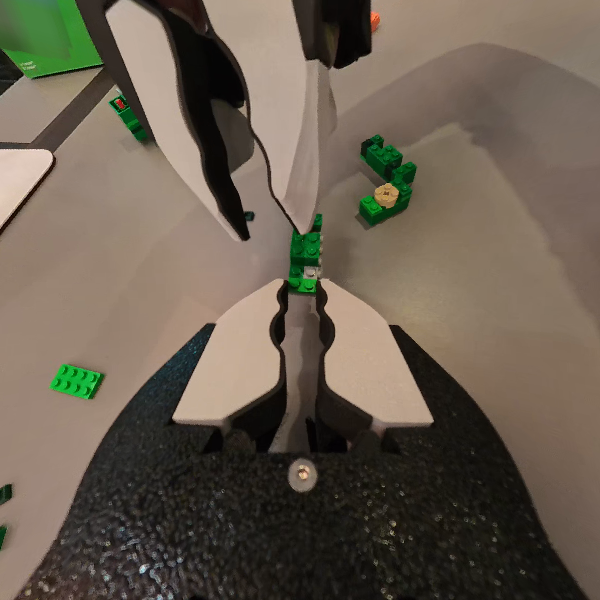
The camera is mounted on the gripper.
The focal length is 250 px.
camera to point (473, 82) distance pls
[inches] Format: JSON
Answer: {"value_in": 9.5}
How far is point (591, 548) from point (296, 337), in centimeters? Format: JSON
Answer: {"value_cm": 15.8}
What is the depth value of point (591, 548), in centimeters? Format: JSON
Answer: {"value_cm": 10.5}
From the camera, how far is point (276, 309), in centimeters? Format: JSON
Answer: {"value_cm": 10.3}
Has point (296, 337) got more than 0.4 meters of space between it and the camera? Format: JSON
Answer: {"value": false}
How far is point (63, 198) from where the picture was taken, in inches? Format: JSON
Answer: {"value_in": 9.9}
